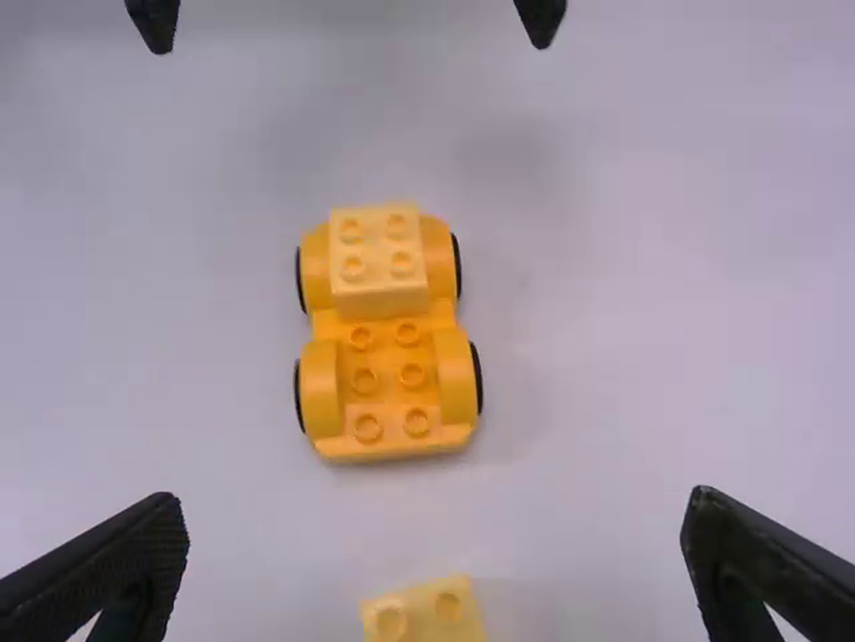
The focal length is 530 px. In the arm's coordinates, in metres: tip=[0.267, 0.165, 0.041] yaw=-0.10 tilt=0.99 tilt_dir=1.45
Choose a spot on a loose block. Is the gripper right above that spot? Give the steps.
Loose block: at (424, 613)
Spot straight below the gripper: (427, 570)
Gap right in the picture ≈ -0.002 m
Gap up in the picture ≈ -0.012 m
Picture right, in the arm's axes = (cos(yaw), sin(yaw)) = (cos(-0.10), sin(-0.10)) = (0.995, -0.100)
Picture up, in the arm's axes = (-sin(yaw), cos(yaw)) = (0.100, 0.995)
Move = gap right * picture right + gap up * picture up = -0.002 * (0.995, -0.100) + (-0.012) * (0.100, 0.995) = (-0.003, -0.012) m
Target = tip + move = (0.267, 0.165) + (-0.003, -0.012) = (0.264, 0.153) m
Length of the move = sqrt((-0.003)^2 + (-0.012)^2) = 0.012 m
Lined up (within 0.02 m)? 0.012 < 0.02, so yes
